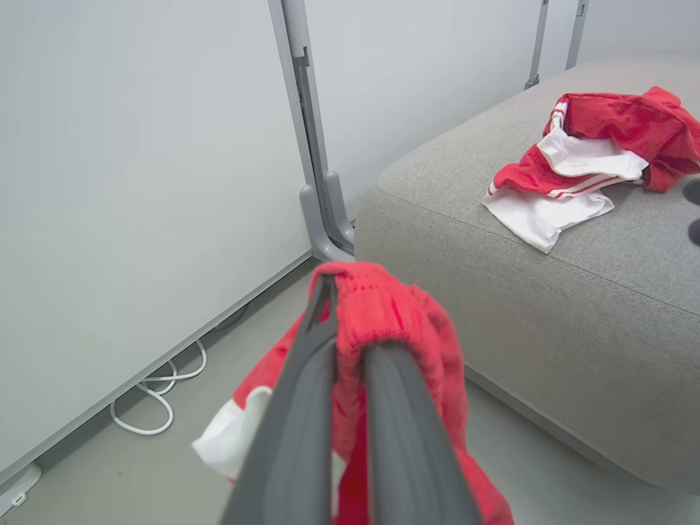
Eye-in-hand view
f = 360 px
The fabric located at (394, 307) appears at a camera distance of 8.0 cm.
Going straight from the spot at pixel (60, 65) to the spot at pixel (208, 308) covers 44.8 cm.
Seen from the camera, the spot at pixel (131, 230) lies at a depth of 54.9 cm.
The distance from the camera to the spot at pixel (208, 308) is 71.1 cm.
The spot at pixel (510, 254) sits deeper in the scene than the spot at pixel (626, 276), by 6.8 cm.
